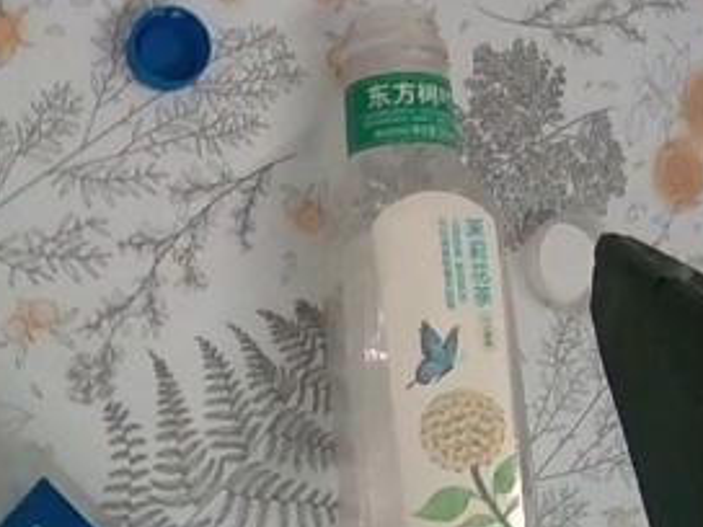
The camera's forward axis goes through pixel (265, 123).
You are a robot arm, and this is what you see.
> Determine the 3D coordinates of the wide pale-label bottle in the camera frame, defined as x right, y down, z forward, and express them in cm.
(5.4, 7.6, 32.7)
